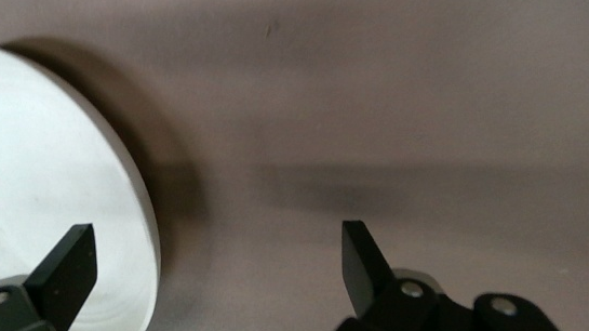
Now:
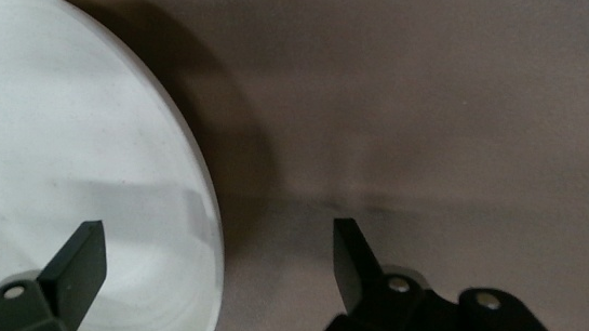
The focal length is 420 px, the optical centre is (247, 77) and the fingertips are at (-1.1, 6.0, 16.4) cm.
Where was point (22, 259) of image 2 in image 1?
[15, 261]
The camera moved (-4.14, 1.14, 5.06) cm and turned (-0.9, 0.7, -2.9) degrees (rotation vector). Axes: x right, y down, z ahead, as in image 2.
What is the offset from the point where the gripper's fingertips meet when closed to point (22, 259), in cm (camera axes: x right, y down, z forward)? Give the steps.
In image 1: (15, 261)
Lens distortion: small
Without the rotation = (15, 261) rotated by (0.9, -0.7, 2.9) degrees = (1, 242)
Shift in x = 1 − 22 = -21 px
Pixels from centre = 1 − 247 = -246 px
Depth = (focal length × move right − pixels from centre × move ahead) ÷ shift = (420 × (-4.14) − (-246) × 5.06) ÷ (-21) = (-1738.8 − (-1244.76)) ÷ (-21) = -494.04 ÷ (-21) = 23.5 cm
Right of the camera ≈ -12.7 cm
Down from the camera ≈ 10.3 cm
Offset = (right, down, depth) − fingertips = (-12.7, 10.3, 23.5) − (-1.1, 6.0, 16.4) = (-11.6, 4.3, 7.1) cm
Would closing now pinch that exact spot? no
